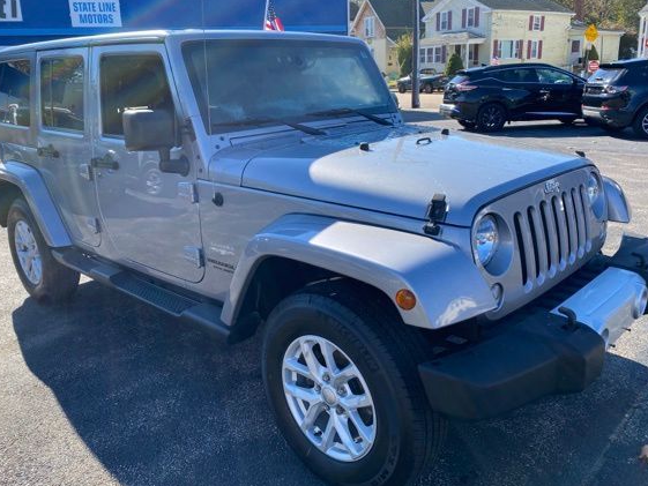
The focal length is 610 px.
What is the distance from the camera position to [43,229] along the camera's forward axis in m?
4.38

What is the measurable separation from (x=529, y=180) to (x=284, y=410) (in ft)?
4.96

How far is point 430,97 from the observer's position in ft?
105

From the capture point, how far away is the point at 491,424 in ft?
10.3

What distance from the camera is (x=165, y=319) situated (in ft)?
15.0

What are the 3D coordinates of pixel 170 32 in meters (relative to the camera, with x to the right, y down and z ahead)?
(-0.83, -1.13, 3.26)

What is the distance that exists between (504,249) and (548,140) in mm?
11984

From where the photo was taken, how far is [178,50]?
3.19 metres

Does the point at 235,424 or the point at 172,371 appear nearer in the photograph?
the point at 235,424

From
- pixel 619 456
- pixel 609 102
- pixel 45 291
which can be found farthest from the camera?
pixel 609 102

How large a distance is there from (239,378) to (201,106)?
63.8 inches

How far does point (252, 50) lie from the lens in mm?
3419

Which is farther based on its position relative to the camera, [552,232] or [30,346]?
[30,346]

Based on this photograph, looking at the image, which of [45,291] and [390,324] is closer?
[390,324]

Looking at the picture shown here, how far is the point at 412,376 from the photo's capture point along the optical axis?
2275mm

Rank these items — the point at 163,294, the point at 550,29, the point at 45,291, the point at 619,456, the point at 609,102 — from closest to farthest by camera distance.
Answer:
the point at 619,456, the point at 163,294, the point at 45,291, the point at 609,102, the point at 550,29

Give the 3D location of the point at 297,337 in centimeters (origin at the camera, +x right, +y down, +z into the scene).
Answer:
(-11, 41, 262)

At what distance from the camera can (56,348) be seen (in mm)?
4175

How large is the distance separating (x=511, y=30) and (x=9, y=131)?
45.7 meters

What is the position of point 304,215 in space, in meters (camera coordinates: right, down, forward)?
(-0.09, -0.12, 2.70)

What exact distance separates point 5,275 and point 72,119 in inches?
97.0

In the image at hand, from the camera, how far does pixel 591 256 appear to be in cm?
314

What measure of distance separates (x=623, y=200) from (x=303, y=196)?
184 cm
